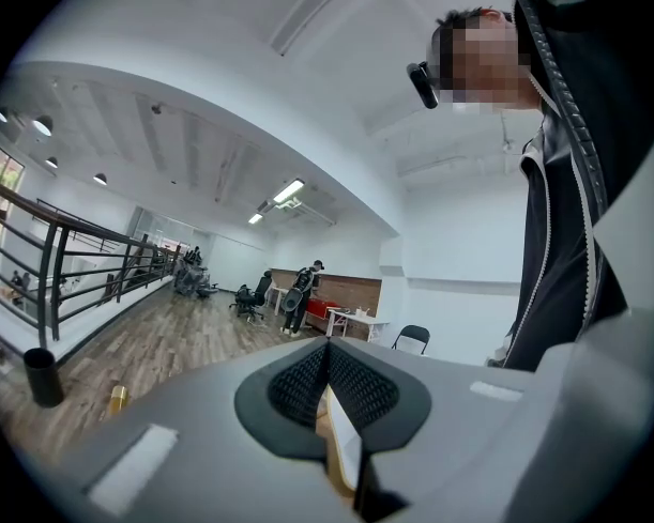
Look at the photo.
Depth-wise, the point at (360,298) exceeds the point at (407,139) by 4.1ft.
The point at (291,156) has a depth from the camera of 4.3ft.
The actual distance between the point at (360,298) and the point at (291,156) is close to 8.8ft.
Along the camera's viewing axis, the point at (458,237) is 6.2ft out.
The real-world distance between the point at (458,237) and the point at (256,234) is approximately 19.6ft.
A straight line from the point at (230,206) to the point at (420,303) would be 21.0ft long.
